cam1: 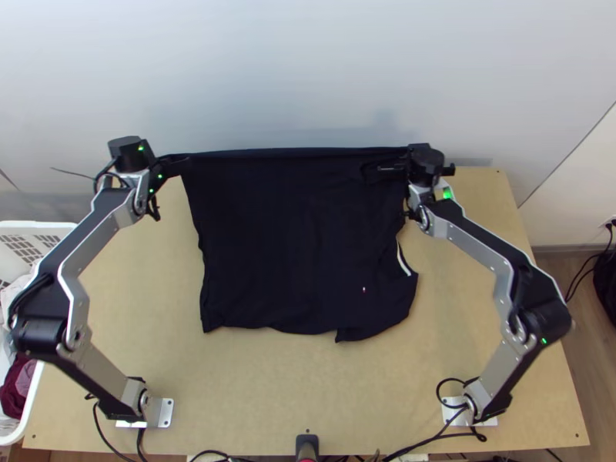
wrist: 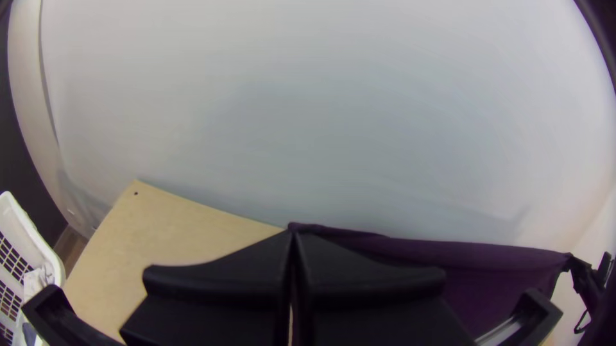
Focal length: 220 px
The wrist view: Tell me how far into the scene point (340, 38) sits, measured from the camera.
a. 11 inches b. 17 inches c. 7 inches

c

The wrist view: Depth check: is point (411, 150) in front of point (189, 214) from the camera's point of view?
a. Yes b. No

a

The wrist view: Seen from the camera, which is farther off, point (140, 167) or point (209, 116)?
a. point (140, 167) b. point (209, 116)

a

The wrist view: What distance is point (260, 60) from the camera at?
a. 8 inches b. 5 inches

a

